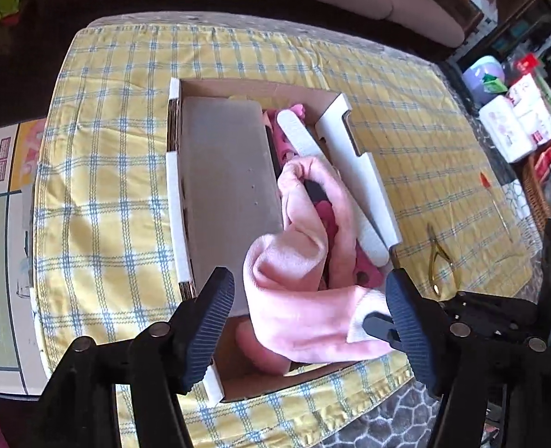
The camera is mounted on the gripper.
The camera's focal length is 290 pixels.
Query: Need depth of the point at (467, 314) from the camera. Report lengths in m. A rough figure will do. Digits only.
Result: 0.16
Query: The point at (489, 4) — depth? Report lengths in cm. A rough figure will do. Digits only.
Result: 115
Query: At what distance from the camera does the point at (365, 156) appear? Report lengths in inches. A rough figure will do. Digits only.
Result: 10
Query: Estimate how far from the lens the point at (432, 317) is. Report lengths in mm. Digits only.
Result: 80
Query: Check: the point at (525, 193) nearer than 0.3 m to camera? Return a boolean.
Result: False
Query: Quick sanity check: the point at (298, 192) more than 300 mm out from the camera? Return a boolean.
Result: False
